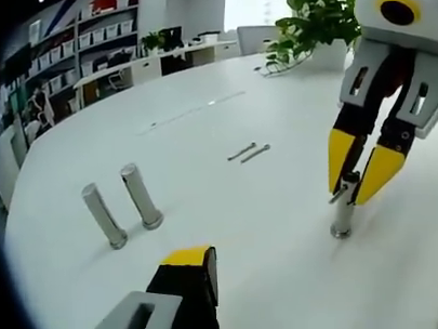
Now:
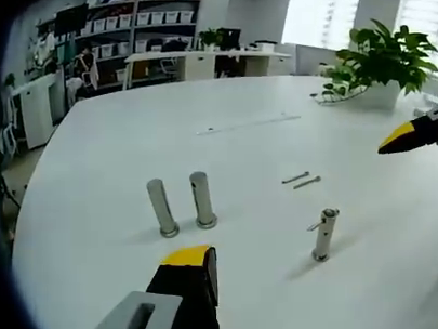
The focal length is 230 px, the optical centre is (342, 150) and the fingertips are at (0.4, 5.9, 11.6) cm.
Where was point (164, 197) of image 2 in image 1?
[102, 204]
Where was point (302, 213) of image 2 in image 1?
[251, 185]
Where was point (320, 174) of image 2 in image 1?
[269, 142]
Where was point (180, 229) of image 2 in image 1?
[128, 237]
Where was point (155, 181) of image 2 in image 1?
[88, 187]
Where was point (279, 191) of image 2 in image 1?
[225, 168]
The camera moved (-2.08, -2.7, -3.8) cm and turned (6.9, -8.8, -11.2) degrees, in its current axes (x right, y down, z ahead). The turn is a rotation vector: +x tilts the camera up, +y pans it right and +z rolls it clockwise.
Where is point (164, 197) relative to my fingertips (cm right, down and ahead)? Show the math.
In image 1: (102, 204)
Lens distortion: too large to triangulate
Depth by eye ≈ 17.7 cm
Right of the camera ≈ -18.0 cm
Down from the camera ≈ 4.8 cm
From the fingertips = (right, down, depth) - fingertips = (-18.0, 4.8, 17.7) - (0.4, 5.9, 11.6) = (-18.4, -1.1, 6.1) cm
If I closed now, would that point be between the fingertips? no
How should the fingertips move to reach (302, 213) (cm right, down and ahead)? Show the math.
In image 1: (251, 185)
Lens distortion: too large to triangulate
Depth by eye ≈ 28.2 cm
Right of the camera ≈ -5.1 cm
Down from the camera ≈ 8.0 cm
From the fingertips = (right, down, depth) - fingertips = (-5.1, 8.0, 28.2) - (0.4, 5.9, 11.6) = (-5.5, 2.1, 16.6) cm
If I closed now, would that point be between the fingertips? no
